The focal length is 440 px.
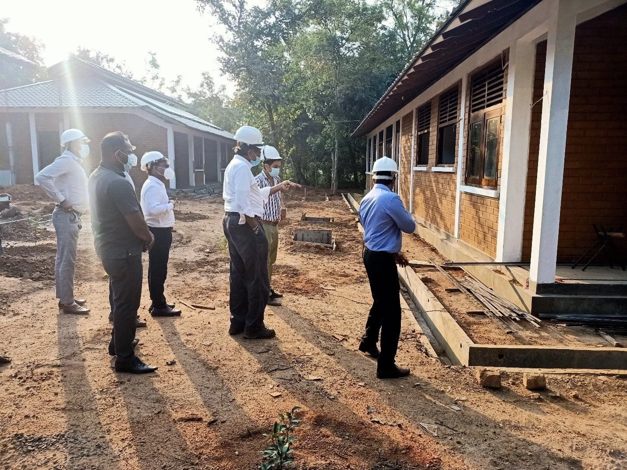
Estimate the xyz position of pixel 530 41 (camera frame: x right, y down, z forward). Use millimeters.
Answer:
(2814, -2507, 5746)

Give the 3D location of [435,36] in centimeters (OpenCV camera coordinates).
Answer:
(160, -262, 583)

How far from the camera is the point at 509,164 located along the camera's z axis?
593cm

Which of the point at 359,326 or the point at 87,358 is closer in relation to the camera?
the point at 87,358

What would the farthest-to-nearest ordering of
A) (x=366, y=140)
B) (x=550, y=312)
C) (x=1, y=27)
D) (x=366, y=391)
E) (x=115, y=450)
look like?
(x=1, y=27) → (x=366, y=140) → (x=550, y=312) → (x=366, y=391) → (x=115, y=450)

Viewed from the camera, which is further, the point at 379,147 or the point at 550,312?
the point at 379,147

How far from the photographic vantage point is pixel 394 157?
15180mm

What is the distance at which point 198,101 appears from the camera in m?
63.9

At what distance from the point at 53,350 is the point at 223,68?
2501 centimetres

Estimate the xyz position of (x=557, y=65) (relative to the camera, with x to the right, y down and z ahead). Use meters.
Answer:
(2.57, -1.78, 4.66)

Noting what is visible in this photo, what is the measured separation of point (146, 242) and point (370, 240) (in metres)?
1.91

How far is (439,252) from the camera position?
905 centimetres

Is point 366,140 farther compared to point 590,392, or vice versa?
point 366,140

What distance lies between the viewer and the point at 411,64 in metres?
7.36

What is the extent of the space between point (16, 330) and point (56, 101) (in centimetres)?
1900

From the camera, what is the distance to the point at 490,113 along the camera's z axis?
22.4 feet

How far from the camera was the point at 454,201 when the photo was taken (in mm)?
8539

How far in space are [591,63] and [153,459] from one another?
6.44m

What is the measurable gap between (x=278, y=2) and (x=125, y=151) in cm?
2654

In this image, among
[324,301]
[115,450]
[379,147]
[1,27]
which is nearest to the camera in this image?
[115,450]

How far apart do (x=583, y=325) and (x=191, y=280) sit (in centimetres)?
533

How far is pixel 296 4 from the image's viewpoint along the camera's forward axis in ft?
88.3

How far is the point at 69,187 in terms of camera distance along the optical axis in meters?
5.02
